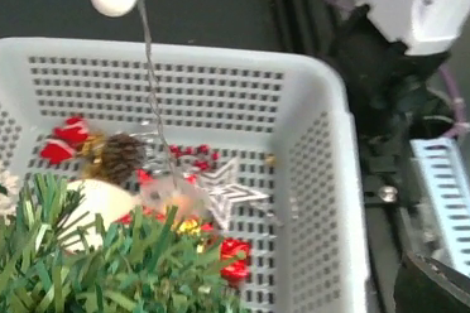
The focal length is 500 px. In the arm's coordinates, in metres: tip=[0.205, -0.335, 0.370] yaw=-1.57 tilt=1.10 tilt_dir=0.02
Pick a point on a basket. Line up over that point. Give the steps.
Basket: at (315, 73)
Spot straight below the gripper: below the image
Error right in the image ≈ 0.121 m
Error up in the image ≈ 0.271 m
Image right, in the arm's axes = (cos(yaw), sin(yaw)) = (cos(-1.57), sin(-1.57)) = (0.001, -1.000)
Image up, in the arm's axes = (-sin(yaw), cos(yaw)) = (1.000, 0.001)
Move = error right × image right + error up × image up = 0.121 × (0.001, -1.000) + 0.271 × (1.000, 0.001) = (0.271, -0.121) m
New position = tip + move = (0.205, -0.335) + (0.271, -0.121) = (0.476, -0.456) m
Length of the move = √(0.271² + (-0.121)²) = 0.297 m
Already lined up (within 0.02 m)? 0.297 ≥ 0.02, so no
